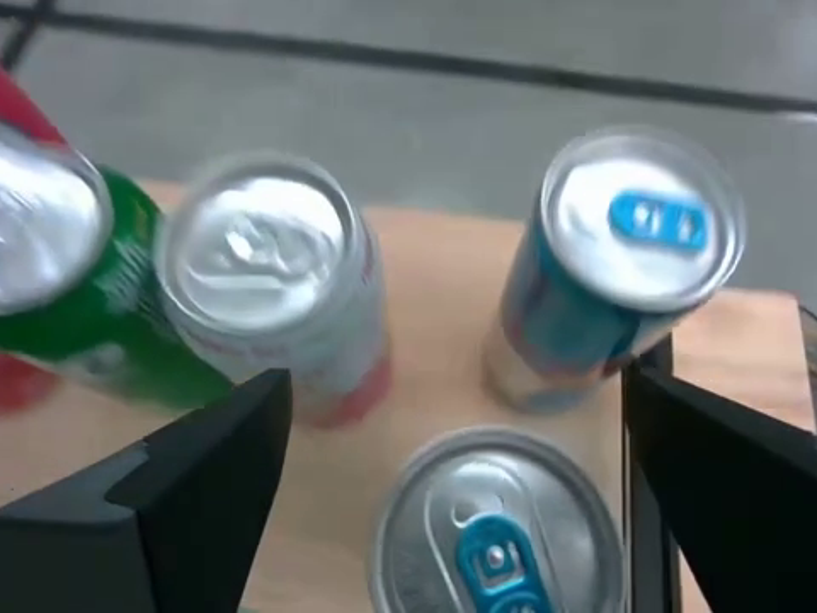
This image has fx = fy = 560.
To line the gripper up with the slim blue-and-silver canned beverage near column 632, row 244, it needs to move 4 cm to the right.
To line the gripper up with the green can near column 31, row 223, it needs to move 12 cm to the left.
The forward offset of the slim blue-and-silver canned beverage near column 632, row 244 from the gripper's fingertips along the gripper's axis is 4 cm.
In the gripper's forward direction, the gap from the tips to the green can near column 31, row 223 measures 5 cm.
